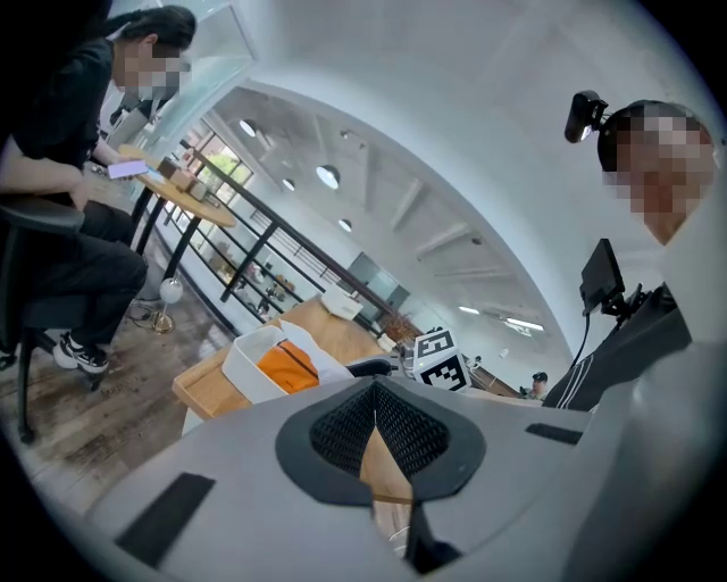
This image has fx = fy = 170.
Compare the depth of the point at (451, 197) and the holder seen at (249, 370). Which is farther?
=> point at (451, 197)
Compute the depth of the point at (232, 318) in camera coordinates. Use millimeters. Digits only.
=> 1336
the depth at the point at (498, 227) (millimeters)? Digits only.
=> 1447
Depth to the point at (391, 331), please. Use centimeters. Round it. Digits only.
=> 113
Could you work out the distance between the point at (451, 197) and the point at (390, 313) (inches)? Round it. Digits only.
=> 53
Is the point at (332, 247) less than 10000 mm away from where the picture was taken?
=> yes
